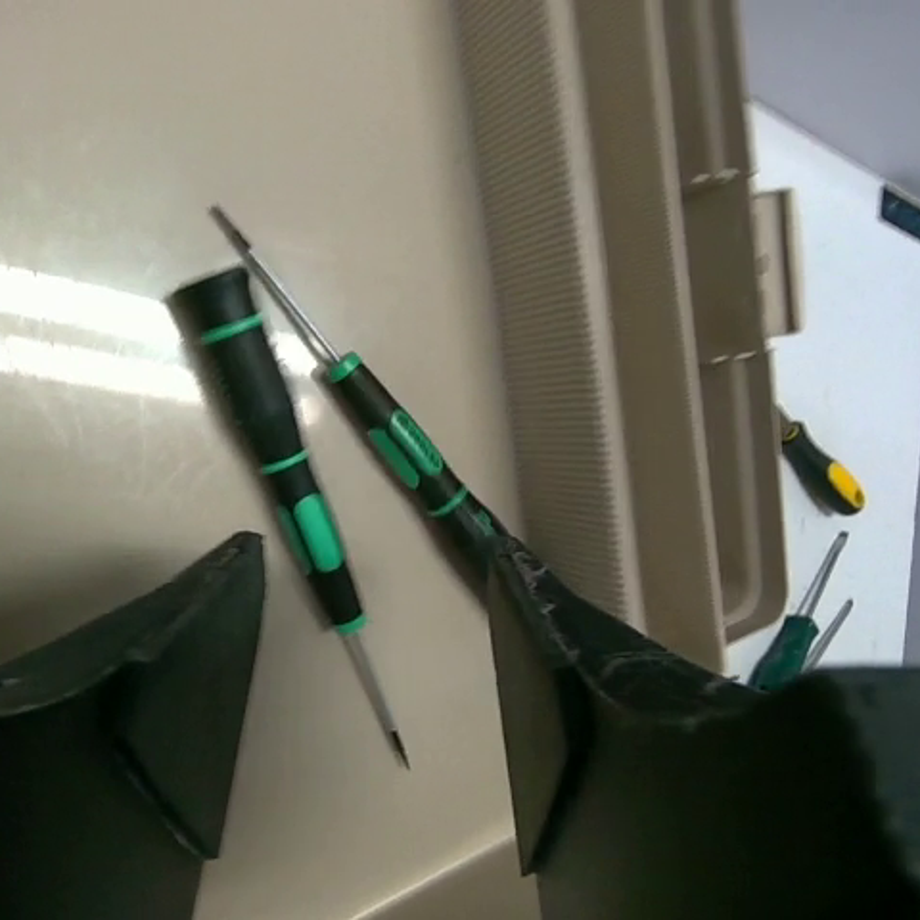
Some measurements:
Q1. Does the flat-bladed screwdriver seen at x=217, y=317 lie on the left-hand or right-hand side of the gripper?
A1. I'd say left.

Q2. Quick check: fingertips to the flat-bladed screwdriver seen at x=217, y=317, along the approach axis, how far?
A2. 2.2 inches or so.

